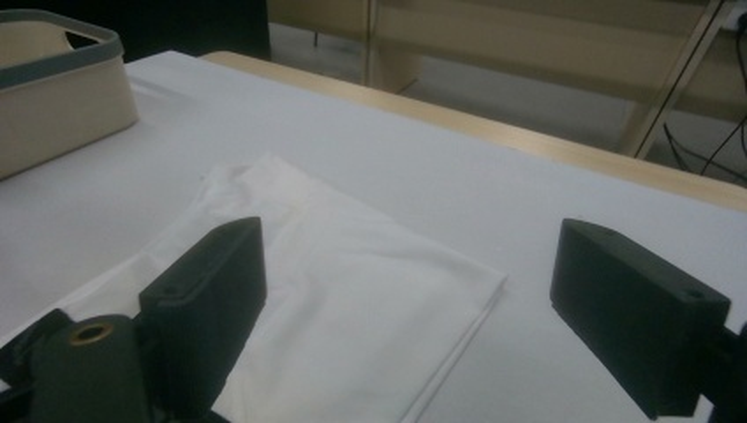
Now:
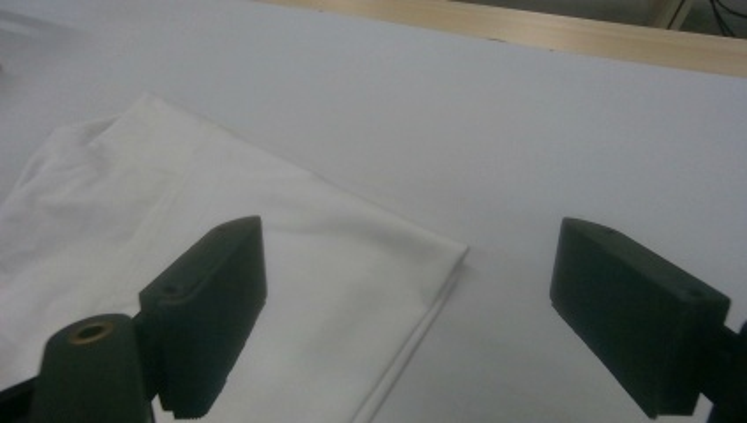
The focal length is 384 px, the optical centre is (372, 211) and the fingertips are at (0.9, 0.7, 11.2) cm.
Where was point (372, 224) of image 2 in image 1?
[437, 256]
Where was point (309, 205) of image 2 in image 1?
[393, 239]
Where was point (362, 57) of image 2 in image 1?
[417, 147]
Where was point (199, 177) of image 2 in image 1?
[314, 212]
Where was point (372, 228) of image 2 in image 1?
[438, 258]
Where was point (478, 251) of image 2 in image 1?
[513, 280]
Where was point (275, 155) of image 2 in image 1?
[366, 205]
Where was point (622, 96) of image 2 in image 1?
[603, 196]
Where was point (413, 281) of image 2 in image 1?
[469, 294]
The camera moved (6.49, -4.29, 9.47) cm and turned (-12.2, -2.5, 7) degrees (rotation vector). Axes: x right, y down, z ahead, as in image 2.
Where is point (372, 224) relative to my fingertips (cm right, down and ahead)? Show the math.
In image 1: (437, 256)
Lens distortion: small
Corrected for the turn = (437, 256) rotated by (12.2, 2.5, -7) degrees = (454, 165)
Parallax in x = 454 − 372 = 82 px
Pixels from centre = 454 − 372 = 82 px
Depth = (focal length × move right − pixels from centre × move ahead) / parallax = (384 × 6.49 − 82 × 9.47) / 82 = (2492.16 − 776.54) / 82 = 1715.62 / 82 = 20.9 cm
Right of the camera = (x − centre x) × depth / focal length = (372 − 372) × 20.9 / 384 = 0.0 cm
Down from the camera = (y − centre y) × depth / focal length = (224 − 211) × 20.9 / 384 = 0.7 cm
Offset = (right, down, depth) − fingertips = (0.0, 0.7, 20.9) − (0.9, 0.7, 11.2) = (-0.9, 0.0, 9.7) cm
Between the fingers? no
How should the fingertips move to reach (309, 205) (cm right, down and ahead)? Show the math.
In image 1: (393, 239)
Lens distortion: small
Corrected for the turn = (393, 239) rotated by (12.2, 2.5, -7) degrees = (408, 153)
Parallax in x = 408 − 309 = 99 px
Pixels from centre = 408 − 372 = 36 px
Depth = (focal length × move right − pixels from centre × move ahead) / parallax = (384 × 6.49 − 36 × 9.47) / 99 = (2492.16 − 340.92) / 99 = 2151.24 / 99 = 21.7 cm
Right of the camera = (x − centre x) × depth / focal length = (309 − 372) × 21.7 / 384 = -3.6 cm
Down from the camera = (y − centre y) × depth / focal length = (205 − 211) × 21.7 / 384 = -0.3 cm
Offset = (right, down, depth) − fingertips = (-3.6, -0.3, 21.7) − (0.9, 0.7, 11.2) = (-4.5, -1.0, 10.5) cm
Between the fingers? no
